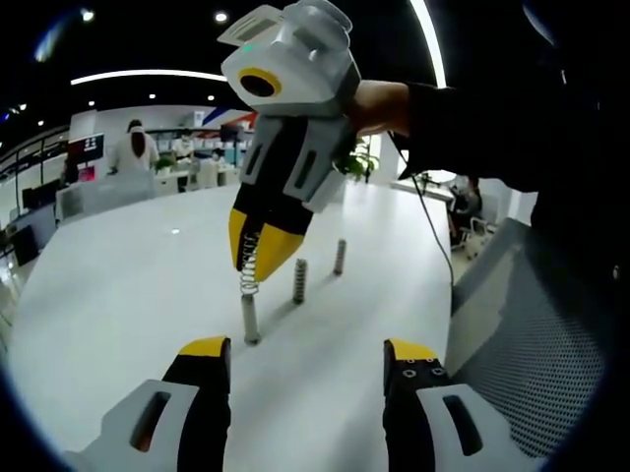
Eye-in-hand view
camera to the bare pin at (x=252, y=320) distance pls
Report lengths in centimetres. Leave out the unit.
17.6

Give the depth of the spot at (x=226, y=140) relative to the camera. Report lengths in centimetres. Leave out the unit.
313.4

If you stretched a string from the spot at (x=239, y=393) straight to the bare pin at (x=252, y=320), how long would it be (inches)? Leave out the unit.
2.8

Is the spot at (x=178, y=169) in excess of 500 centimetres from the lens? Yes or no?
No

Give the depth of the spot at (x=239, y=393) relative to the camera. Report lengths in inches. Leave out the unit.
5.2

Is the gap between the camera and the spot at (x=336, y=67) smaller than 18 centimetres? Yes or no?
Yes

